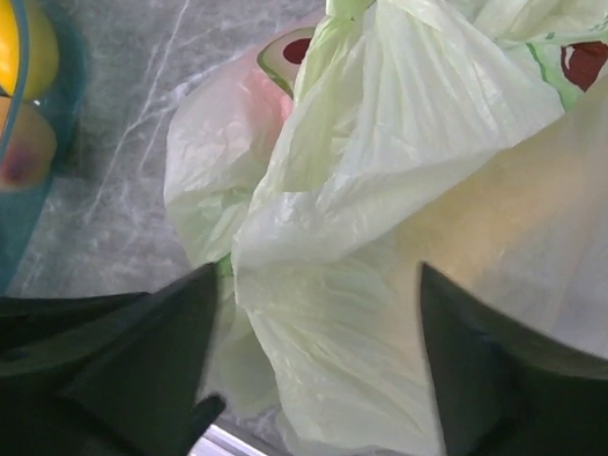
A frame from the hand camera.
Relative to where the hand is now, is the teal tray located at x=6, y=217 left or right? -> left
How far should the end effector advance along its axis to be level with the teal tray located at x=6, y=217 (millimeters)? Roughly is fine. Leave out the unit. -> 196
